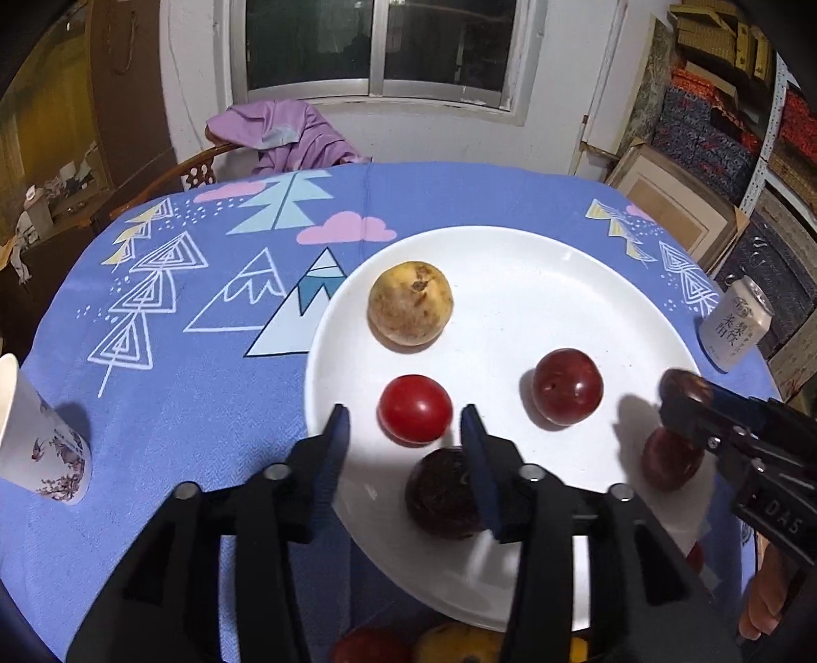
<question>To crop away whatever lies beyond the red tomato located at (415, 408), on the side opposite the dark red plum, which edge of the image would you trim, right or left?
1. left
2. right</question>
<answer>1</answer>
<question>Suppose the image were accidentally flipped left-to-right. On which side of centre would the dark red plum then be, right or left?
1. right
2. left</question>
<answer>2</answer>
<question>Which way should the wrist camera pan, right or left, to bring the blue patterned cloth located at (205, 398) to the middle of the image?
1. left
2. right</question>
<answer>1</answer>
